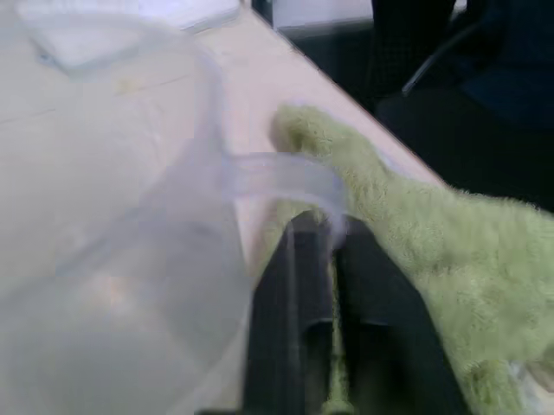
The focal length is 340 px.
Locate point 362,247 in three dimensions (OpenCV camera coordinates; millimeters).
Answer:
(19, 9, 74)

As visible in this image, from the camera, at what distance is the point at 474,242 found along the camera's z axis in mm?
120

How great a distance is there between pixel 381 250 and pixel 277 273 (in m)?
0.024

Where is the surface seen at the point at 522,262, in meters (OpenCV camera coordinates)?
(0.087, 0.020, 0.117)

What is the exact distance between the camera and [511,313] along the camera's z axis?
4.32 inches

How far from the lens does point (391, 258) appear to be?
0.072 m

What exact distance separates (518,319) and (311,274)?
0.288ft

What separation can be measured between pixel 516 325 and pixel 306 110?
0.128 meters

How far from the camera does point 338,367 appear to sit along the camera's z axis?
0.216 ft

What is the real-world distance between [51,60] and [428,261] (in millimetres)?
307

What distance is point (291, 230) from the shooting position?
8.0 cm

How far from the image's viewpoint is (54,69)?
0.265m

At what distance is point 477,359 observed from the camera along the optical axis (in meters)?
0.105

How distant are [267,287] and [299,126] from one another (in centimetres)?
11.8

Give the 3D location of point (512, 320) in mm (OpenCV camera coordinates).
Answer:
(78, 37, 110)

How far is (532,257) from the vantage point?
119mm

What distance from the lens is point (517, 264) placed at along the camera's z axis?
0.117 m
